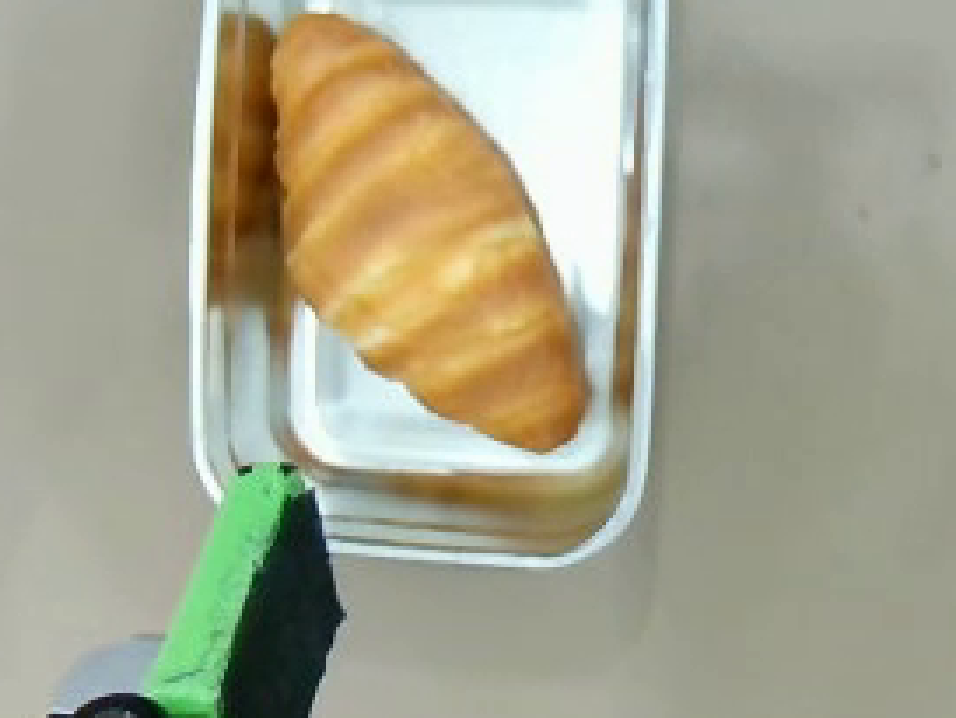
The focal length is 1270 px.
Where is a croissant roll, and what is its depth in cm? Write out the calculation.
Position in the image: (407, 225)
Edges: (274, 95), (583, 405)
Size in pixels = √((583 - 274)² + (405 - 95)²) = 438 px
Actual size ≈ 12.9 cm
Depth = focal length · actual size / size in pixels = 1270 · 12.9 / 438 = 37.4 cm
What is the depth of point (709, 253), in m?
0.39
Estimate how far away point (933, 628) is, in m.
0.38
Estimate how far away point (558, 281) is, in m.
0.37
